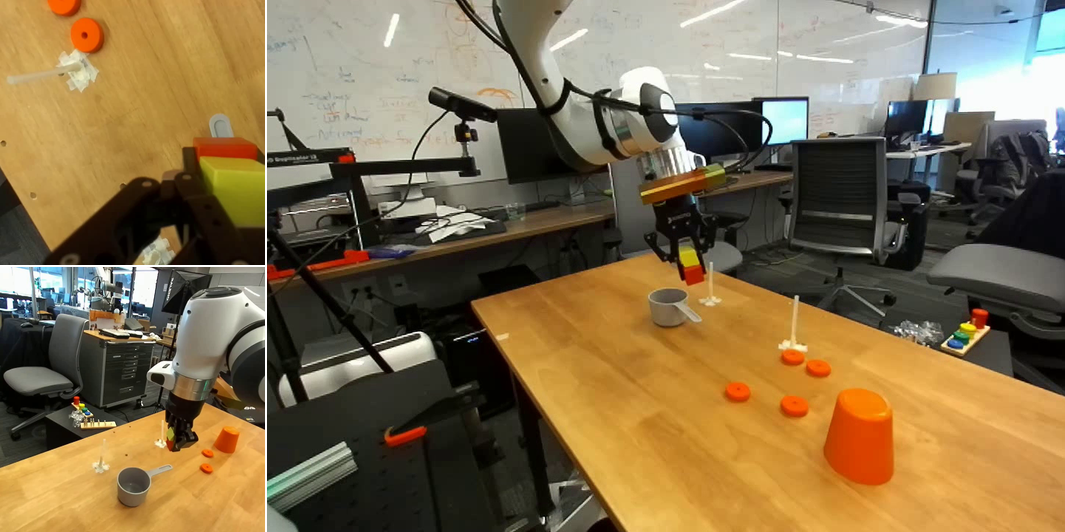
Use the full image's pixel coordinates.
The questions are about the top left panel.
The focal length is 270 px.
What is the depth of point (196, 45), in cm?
28.7
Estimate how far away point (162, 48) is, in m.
0.295
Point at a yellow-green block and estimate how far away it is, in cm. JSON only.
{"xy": [247, 191], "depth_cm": 11.7}
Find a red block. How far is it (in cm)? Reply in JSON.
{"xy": [225, 148], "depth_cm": 15.2}
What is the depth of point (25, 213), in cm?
123.5
